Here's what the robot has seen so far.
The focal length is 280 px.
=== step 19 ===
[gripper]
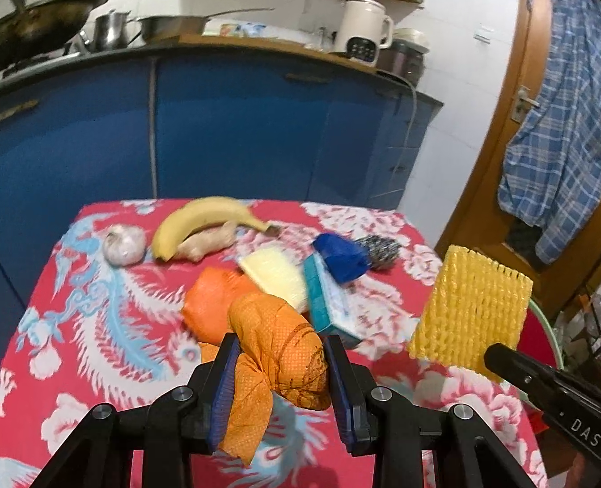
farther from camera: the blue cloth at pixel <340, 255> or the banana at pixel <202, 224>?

banana

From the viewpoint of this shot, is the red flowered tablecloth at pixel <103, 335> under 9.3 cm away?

no

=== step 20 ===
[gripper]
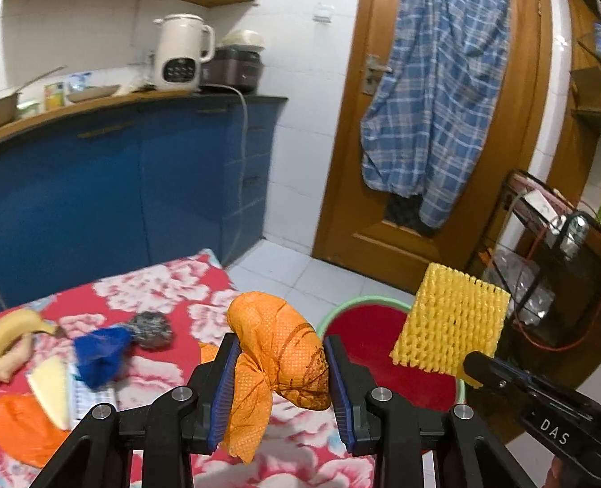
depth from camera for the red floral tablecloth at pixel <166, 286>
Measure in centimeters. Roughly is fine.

36

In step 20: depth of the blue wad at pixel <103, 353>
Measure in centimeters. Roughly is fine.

19

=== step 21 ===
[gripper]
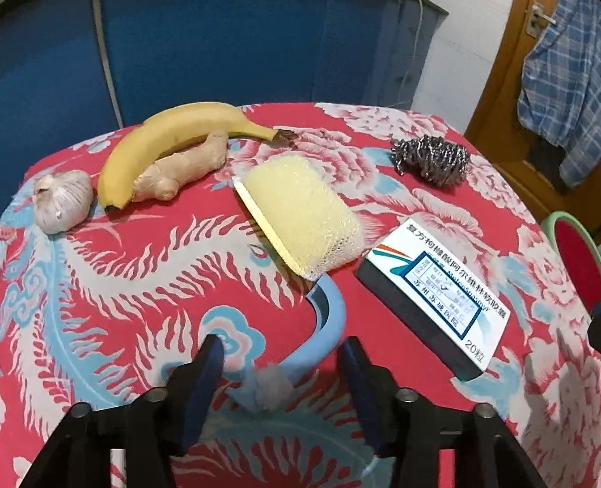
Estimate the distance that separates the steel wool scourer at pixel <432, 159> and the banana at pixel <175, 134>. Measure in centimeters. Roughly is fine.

21

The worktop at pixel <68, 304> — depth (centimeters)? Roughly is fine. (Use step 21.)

12

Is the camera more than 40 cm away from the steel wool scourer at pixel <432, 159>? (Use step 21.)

no

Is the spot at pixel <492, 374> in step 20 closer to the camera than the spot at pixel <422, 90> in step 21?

yes

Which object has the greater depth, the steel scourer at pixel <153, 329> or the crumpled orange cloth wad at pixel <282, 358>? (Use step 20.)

steel scourer

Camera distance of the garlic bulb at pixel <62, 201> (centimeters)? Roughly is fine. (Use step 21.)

13

